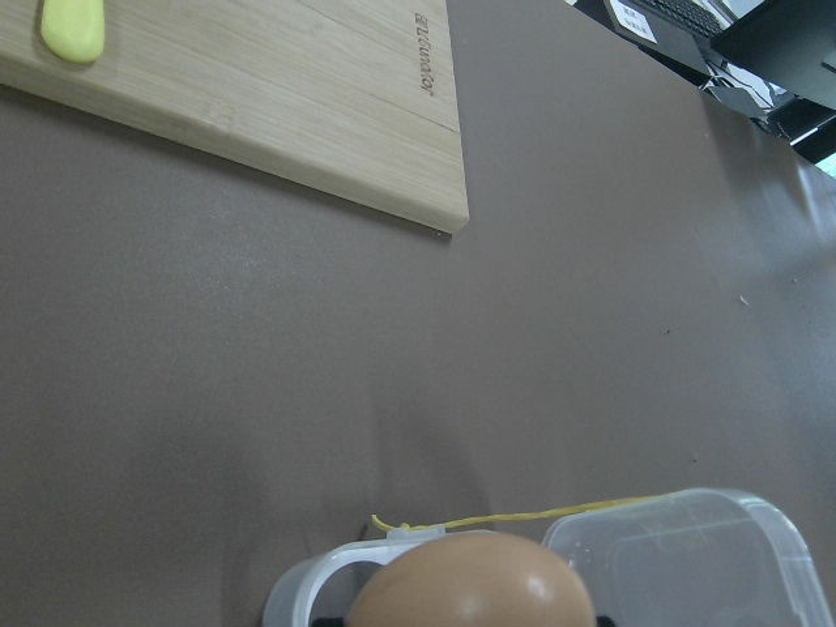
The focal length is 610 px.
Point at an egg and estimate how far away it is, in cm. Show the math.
Location: (477, 578)
Edges: (371, 579), (579, 579)
Apparent span = 579 − 371 = 208 px
Real span ≈ 5.0 cm
Depth = focal length × real span / apparent span = 610 × 5.0 / 208 = 14.7 cm
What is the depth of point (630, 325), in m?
0.428
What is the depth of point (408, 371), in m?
0.299
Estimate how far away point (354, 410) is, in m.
0.273
